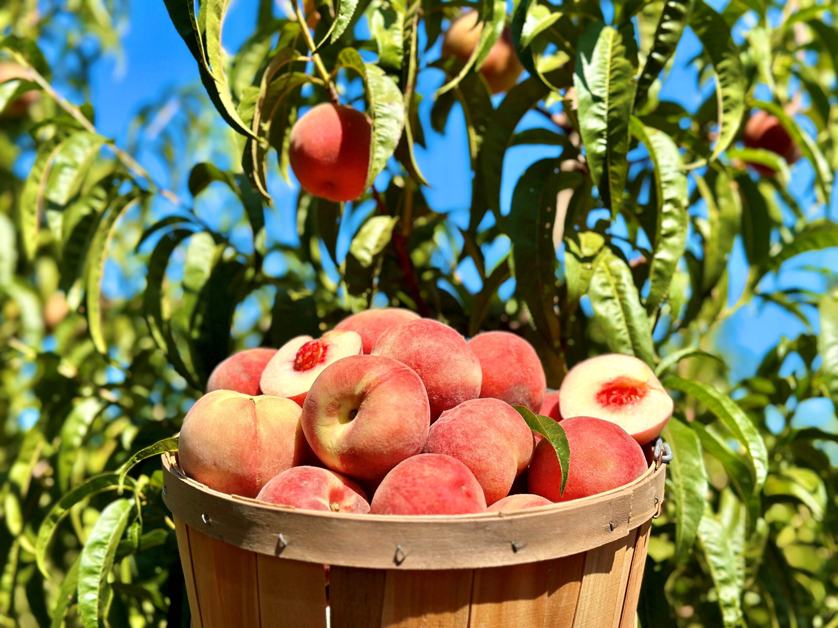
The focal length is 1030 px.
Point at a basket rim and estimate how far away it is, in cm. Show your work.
Position in the image: (414, 532)
Edges: (175, 520), (648, 520)
Apparent size = 648 - 175 = 473 px
Actual size ≈ 24.7 cm
Distance = focal length · actual size / apparent size = 1030 · 24.7 / 473 = 53.8 cm
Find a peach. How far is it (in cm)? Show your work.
Position in the image: (366, 415)
Edges: (309, 444), (423, 387)
Apparent size = √((423 - 309)² + (444 - 387)²) = 127 px
Actual size ≈ 7.4 cm
Distance = focal length · actual size / apparent size = 1030 · 7.4 / 127 = 60.0 cm
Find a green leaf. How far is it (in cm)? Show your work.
Position in the image: (666, 210)
Edges: (656, 309), (663, 131)
Apparent size = √((663 - 656)² + (309 - 131)²) = 178 px
Actual size ≈ 12.4 cm
Distance = focal length · actual size / apparent size = 1030 · 12.4 / 178 = 71.8 cm
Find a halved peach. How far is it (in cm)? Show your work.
Position in the image: (617, 394)
Edges: (565, 377), (671, 413)
Apparent size = √((671 - 565)² + (413 - 377)²) = 112 px
Actual size ≈ 7.5 cm
Distance = focal length · actual size / apparent size = 1030 · 7.5 / 112 = 69.0 cm
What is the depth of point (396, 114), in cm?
69.5
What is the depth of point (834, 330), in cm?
79.2
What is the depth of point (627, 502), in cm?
57.1
